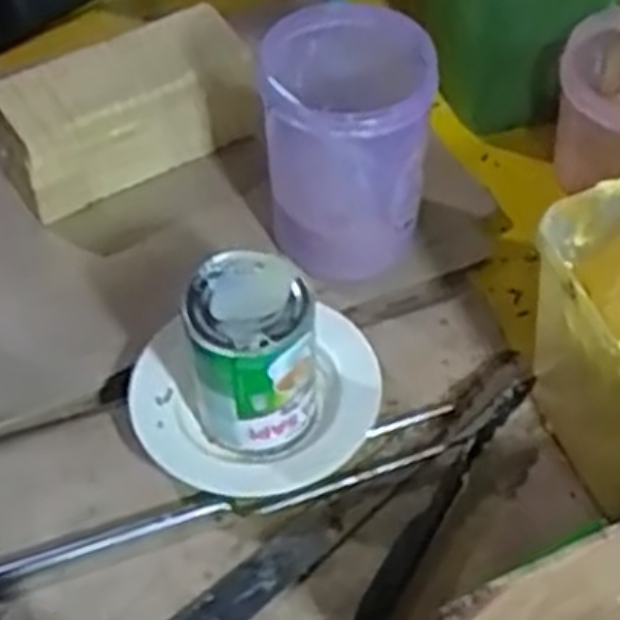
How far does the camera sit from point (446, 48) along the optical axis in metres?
0.806

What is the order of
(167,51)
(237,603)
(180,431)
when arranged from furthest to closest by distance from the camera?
(167,51) → (180,431) → (237,603)

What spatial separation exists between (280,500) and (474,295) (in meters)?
0.210

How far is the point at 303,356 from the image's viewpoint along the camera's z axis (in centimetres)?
61.6

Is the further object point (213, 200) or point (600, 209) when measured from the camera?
point (213, 200)

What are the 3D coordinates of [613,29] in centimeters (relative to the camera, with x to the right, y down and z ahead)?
(21.8, -20.2, 77.2)

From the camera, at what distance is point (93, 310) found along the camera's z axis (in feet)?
2.515

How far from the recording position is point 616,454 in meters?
0.626

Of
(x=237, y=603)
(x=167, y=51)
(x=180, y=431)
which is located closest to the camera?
(x=237, y=603)

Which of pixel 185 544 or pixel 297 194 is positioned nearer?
pixel 185 544

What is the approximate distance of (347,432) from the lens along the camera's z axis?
647mm

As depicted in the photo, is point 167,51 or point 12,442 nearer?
point 12,442

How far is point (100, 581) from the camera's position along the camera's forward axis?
62.5 centimetres

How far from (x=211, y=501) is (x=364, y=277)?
0.202 m

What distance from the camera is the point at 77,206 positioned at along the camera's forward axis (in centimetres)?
80.0

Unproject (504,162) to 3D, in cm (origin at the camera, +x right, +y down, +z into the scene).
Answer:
(15.2, -11.5, 84.5)

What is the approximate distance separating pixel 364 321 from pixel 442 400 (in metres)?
0.086

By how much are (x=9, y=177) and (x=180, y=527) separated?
0.310 metres

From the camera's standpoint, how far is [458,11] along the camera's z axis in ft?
2.547

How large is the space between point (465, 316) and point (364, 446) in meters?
0.134

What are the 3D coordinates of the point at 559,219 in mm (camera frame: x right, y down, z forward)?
(137, -50, 594)

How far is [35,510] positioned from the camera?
65.0 centimetres

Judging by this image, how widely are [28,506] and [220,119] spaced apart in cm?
31.4
